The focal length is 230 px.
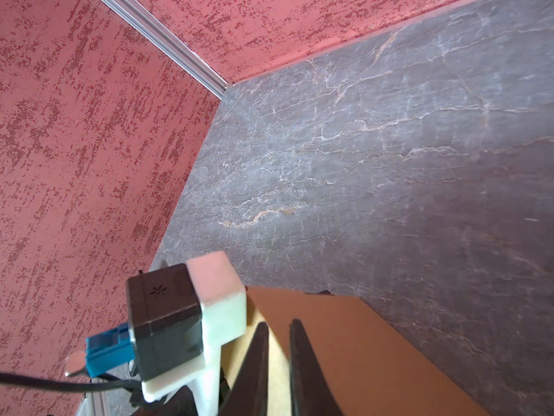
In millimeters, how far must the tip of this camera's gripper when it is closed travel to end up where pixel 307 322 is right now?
41

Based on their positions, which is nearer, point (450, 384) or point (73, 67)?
point (450, 384)

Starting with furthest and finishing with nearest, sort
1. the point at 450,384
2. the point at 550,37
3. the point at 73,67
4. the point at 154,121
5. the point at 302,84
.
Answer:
the point at 154,121, the point at 73,67, the point at 302,84, the point at 550,37, the point at 450,384

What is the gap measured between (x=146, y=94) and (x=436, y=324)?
661 millimetres

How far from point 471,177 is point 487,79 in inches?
3.54

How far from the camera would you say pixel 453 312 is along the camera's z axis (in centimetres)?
17.7

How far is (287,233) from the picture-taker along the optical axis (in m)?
0.309

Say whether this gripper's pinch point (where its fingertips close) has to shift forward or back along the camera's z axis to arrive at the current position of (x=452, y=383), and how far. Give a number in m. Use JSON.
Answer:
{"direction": "forward", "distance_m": 0.066}

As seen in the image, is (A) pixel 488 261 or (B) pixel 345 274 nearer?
(A) pixel 488 261

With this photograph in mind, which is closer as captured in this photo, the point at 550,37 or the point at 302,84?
the point at 550,37

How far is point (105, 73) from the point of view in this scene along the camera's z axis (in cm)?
49.2

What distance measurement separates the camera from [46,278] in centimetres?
48.7

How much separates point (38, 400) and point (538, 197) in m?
0.888

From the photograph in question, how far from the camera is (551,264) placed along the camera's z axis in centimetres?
15.2

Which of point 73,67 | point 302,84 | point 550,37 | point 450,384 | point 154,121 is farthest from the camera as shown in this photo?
point 154,121

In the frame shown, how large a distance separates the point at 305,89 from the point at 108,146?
1.471ft

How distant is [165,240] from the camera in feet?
1.805

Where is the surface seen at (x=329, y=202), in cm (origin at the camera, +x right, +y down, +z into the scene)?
(6.3, -0.7, 28.1)

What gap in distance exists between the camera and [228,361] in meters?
0.126

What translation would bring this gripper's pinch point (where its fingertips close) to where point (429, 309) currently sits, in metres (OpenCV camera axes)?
(0.122, 0.026, 0.091)

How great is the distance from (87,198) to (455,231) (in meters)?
0.645

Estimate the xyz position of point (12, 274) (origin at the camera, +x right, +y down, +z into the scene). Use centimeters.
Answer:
(-51.3, 12.0, 45.2)

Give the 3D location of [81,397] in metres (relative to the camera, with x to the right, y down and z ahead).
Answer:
(-0.473, 0.426, 0.571)

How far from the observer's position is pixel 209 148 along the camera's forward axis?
1.807 ft

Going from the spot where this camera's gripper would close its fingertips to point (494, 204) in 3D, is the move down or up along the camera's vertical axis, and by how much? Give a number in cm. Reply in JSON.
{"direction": "up", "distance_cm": 5.1}

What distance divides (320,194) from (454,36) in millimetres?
207

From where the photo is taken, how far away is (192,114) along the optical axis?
0.628 metres
